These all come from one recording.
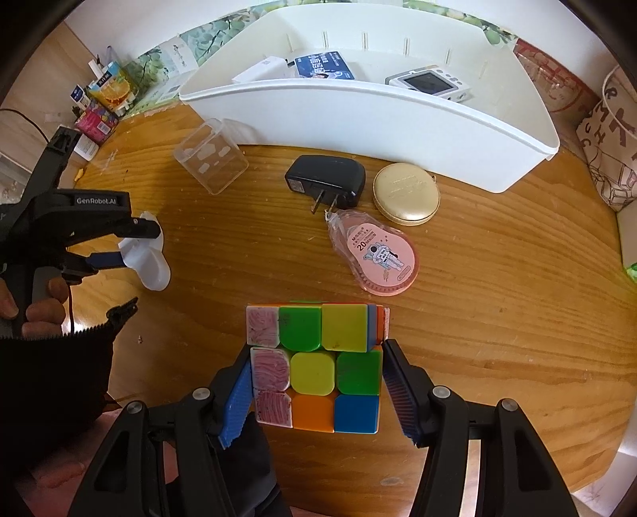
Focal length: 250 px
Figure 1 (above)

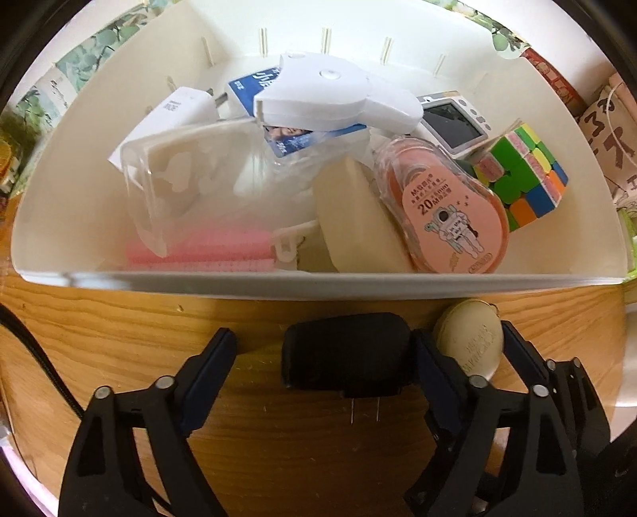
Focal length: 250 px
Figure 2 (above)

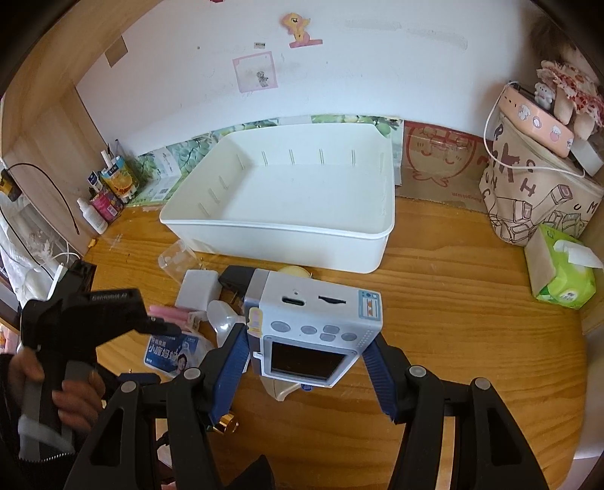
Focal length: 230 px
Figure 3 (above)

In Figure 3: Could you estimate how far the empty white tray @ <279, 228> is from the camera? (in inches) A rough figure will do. 9 in
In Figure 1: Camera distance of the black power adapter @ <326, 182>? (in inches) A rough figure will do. 7 in
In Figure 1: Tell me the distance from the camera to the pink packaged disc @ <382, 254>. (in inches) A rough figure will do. 6 in
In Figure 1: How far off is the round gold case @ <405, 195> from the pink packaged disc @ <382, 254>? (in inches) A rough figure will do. 2 in
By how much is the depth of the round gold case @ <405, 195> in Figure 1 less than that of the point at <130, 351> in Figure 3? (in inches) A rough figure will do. 4 in
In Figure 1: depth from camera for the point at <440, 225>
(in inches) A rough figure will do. 7 in
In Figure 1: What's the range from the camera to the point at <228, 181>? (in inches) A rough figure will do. 8 in
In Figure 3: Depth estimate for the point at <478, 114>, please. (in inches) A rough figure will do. 9 in
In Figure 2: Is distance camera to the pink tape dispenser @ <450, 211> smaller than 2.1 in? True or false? false
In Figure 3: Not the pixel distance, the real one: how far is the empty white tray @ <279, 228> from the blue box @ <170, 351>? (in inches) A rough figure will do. 8 in
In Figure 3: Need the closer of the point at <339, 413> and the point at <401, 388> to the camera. the point at <401, 388>
